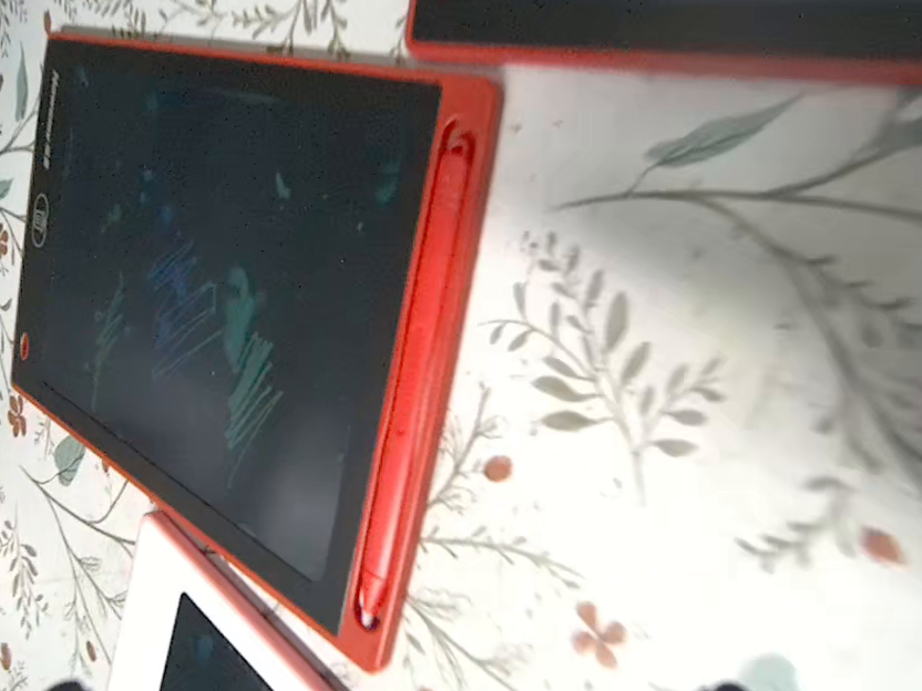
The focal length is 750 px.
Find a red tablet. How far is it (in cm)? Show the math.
Position in the image: (225, 319)
Opposite edges: (210, 545), (275, 58)
Apparent size = √((275 − 210)² + (545 − 58)²) = 491 px
Physical size ≈ 14.0 cm
Depth = focal length × physical size / apparent size = 750 × 14.0 / 491 = 21.4 cm
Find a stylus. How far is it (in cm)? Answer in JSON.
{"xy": [413, 385], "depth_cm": 18.3}
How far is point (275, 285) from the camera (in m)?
0.218
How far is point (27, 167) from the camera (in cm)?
32.6
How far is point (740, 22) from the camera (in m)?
0.137
